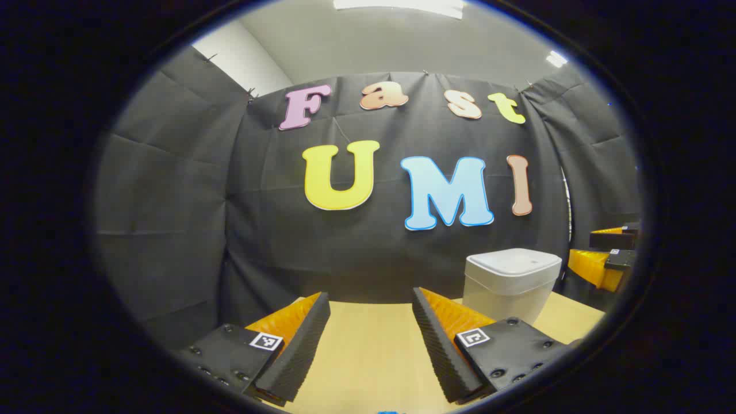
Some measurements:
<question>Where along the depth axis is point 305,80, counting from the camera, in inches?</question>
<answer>60.4in</answer>
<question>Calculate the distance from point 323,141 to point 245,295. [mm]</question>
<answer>1050mm</answer>
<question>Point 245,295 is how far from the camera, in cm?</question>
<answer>78.4cm</answer>
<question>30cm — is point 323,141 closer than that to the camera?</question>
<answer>no</answer>
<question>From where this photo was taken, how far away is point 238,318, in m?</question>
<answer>0.758m</answer>
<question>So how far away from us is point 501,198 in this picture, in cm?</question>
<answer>67.4cm</answer>
